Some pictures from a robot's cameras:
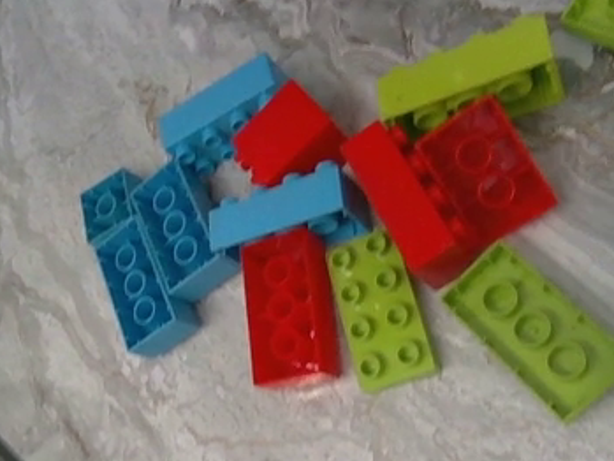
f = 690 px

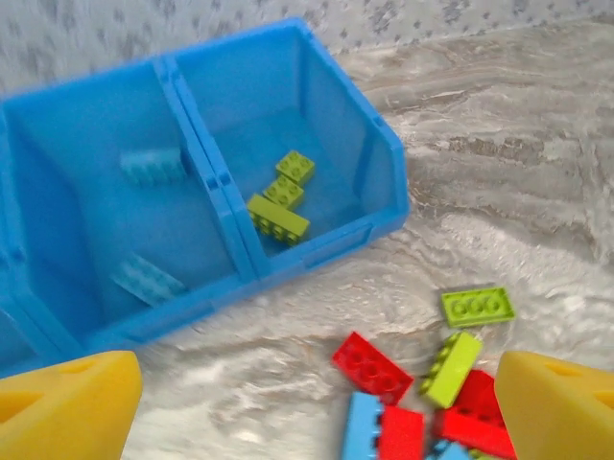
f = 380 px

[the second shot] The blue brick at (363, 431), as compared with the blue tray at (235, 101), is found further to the right in the image.
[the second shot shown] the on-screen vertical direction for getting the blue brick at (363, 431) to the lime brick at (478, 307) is up
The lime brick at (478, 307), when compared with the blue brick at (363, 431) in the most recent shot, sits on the right.
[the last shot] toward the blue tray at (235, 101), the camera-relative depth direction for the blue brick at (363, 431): farther
